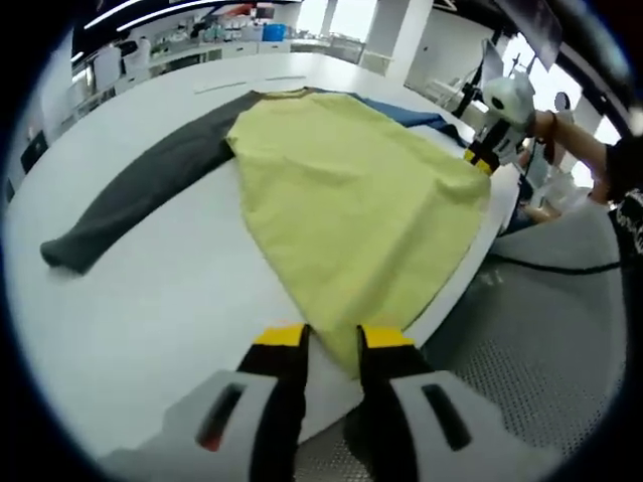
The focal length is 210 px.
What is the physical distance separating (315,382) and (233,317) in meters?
0.07

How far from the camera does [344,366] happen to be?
0.12m

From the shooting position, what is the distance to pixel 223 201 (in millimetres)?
175

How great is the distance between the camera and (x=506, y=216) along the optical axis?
252 mm

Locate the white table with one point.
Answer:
(151, 302)

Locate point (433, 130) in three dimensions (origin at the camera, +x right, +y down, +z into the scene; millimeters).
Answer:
(245, -245, 375)

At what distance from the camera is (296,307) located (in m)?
0.14

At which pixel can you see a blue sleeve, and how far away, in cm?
[403, 111], 39.9 cm

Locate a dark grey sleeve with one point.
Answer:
(141, 191)

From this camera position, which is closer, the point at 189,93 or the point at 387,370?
the point at 387,370

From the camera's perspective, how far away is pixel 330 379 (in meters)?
0.11

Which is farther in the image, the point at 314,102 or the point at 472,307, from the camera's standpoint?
the point at 314,102

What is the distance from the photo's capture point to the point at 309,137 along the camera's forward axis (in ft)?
0.81

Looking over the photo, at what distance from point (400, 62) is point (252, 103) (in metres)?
4.63

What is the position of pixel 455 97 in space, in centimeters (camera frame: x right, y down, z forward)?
(135.0, -147.0, 146.5)

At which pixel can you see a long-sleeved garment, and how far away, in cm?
[352, 191], 20.3 cm

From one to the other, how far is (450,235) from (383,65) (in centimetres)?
414.0

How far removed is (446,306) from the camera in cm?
15.2

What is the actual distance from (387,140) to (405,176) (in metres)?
0.09

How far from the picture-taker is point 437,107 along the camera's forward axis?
55.6 cm

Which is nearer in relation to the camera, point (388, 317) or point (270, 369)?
point (270, 369)
